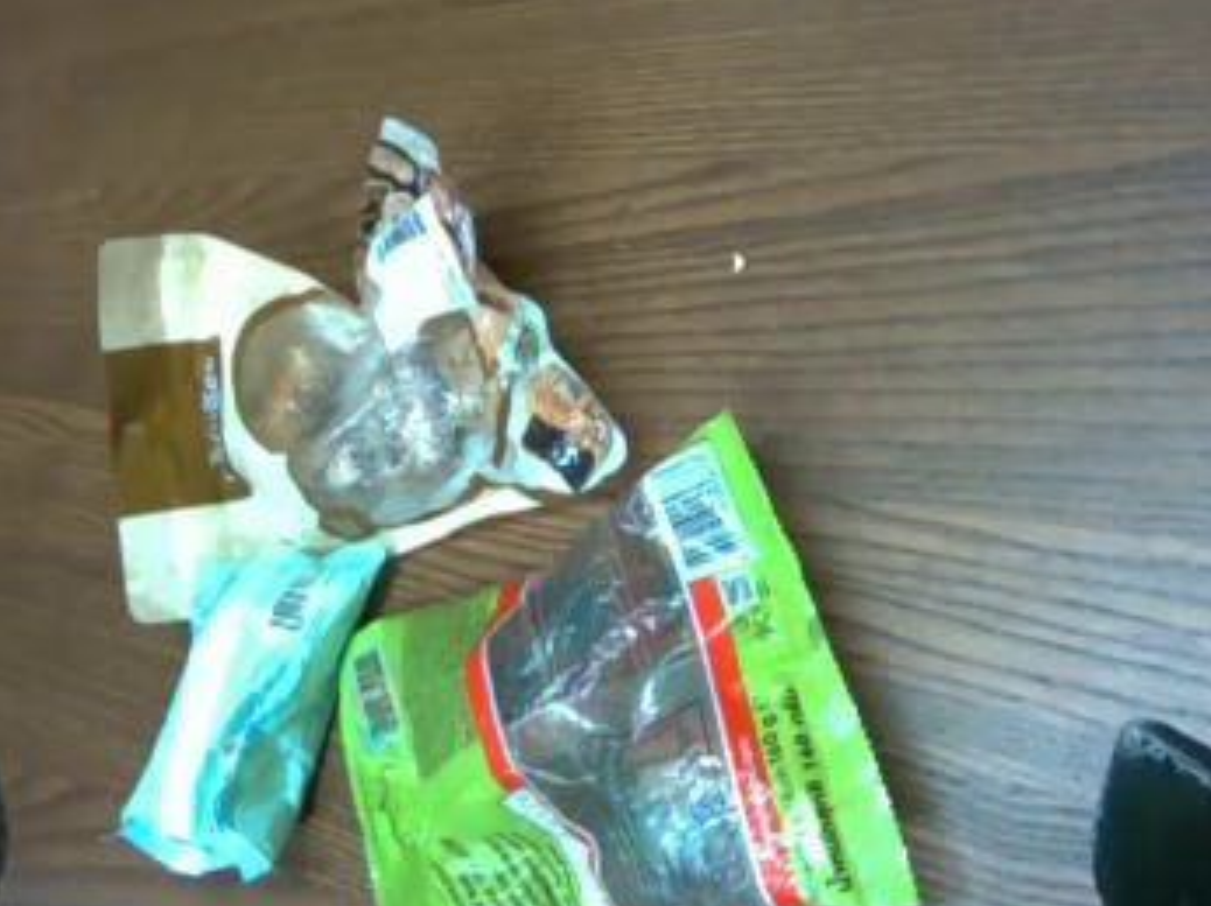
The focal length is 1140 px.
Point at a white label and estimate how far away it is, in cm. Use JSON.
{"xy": [687, 494], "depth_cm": 34.9}
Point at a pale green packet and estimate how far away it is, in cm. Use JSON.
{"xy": [610, 760], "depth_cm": 32.6}
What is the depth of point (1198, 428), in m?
0.315
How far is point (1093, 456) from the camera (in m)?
0.326
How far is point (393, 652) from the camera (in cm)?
40.2
